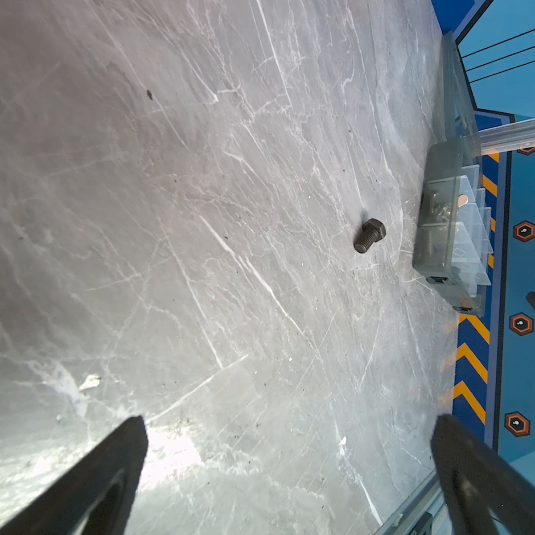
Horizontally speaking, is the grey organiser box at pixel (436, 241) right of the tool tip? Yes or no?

Yes

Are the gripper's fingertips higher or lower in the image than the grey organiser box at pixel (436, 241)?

Lower

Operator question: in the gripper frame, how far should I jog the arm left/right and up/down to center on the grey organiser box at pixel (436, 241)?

Right: 8.2 in and down: 3.0 in

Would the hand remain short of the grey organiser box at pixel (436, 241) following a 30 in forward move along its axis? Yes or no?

No

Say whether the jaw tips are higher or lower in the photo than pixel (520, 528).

Higher

